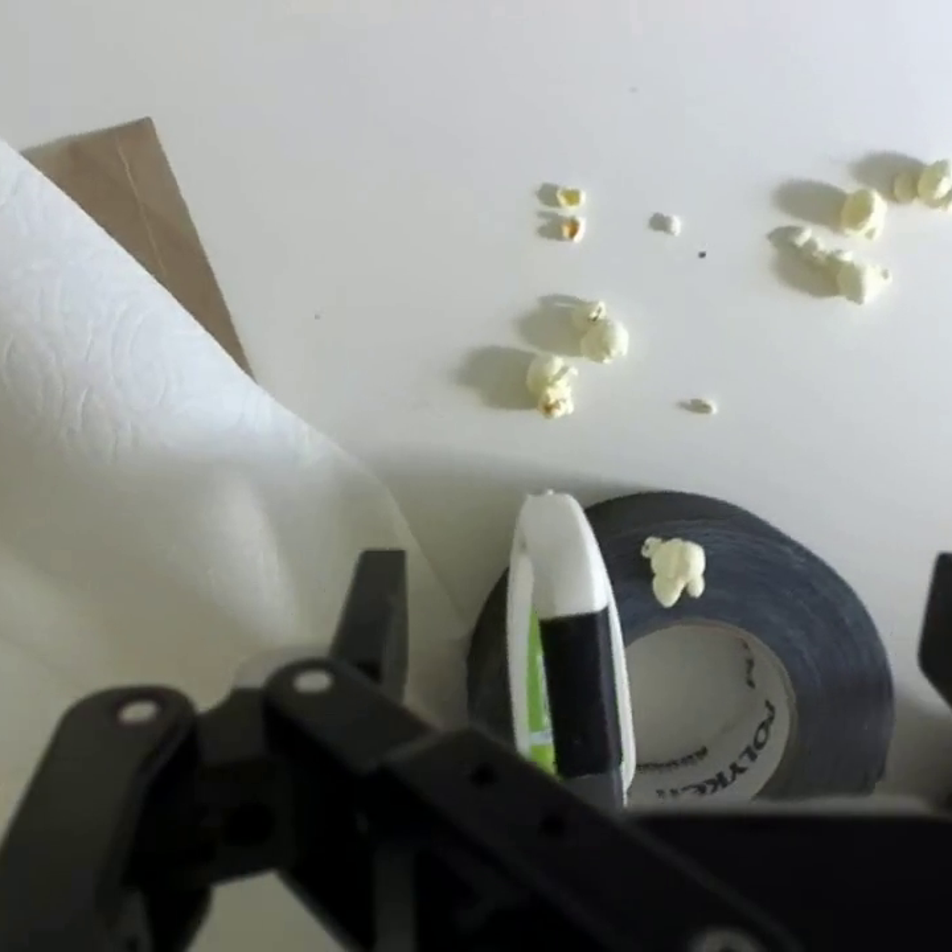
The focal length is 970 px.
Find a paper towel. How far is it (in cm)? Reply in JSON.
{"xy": [24, 438], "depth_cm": 33.4}
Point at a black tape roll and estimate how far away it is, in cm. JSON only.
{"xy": [775, 596], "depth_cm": 34.1}
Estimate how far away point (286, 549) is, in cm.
35.4
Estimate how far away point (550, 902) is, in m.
0.07
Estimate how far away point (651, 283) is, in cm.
36.8
